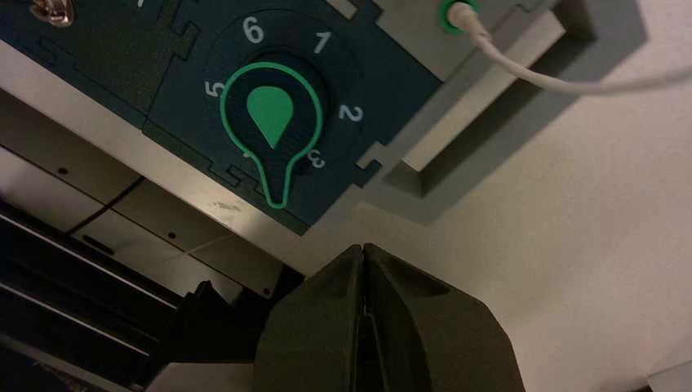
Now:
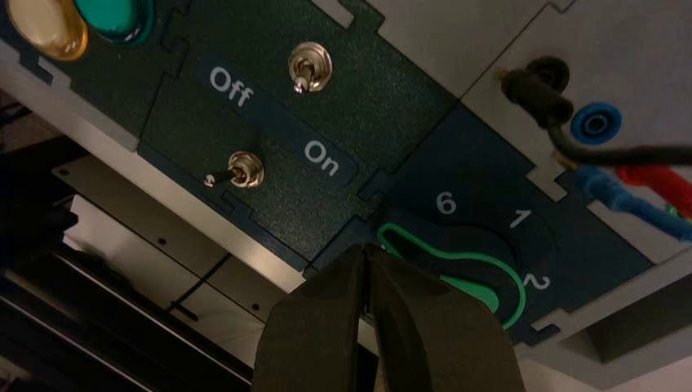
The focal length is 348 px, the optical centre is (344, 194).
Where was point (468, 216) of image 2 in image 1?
[276, 43]
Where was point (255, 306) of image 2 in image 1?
[172, 234]
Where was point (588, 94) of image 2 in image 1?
out of view
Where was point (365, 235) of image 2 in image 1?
[189, 77]
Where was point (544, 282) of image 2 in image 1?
[357, 113]
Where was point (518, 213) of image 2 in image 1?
[319, 36]
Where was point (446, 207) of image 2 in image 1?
[254, 34]
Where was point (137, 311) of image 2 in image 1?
[26, 231]
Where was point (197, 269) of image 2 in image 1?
[103, 197]
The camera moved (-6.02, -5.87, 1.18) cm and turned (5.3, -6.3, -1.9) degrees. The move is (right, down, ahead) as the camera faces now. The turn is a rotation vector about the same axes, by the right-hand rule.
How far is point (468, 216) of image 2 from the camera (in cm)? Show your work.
In image 1: (276, 43)
Lens distortion: small
Without the rotation = (276, 43) rotated by (-5.3, 6.3, 1.9) degrees = (321, 80)
Parallax in x = 321 - 468 = -147 px
Pixels from centre = 321 - 344 = -23 px
Depth = (focal length × move right - pixels from centre × move ahead) / parallax = (348 × (-6.02) - (-23) × 1.18) / (-147) = (-2094.96 - (-27.14)) / (-147) = -2067.82 / (-147) = 14.1 cm
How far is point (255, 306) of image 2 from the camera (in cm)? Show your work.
In image 1: (172, 234)
Lens distortion: small
Without the rotation = (172, 234) rotated by (-5.3, 6.3, 1.9) degrees = (214, 259)
Parallax in y = 259 - 306 = -47 px
Pixels from centre = 259 - 194 = 65 px
Depth = (focal length × move down - pixels from centre × move ahead) / parallax = (348 × (-5.87) - 65 × 1.18) / (-47) = (-2042.76 - 76.7) / (-47) = -2119.46 / (-47) = 45.1 cm
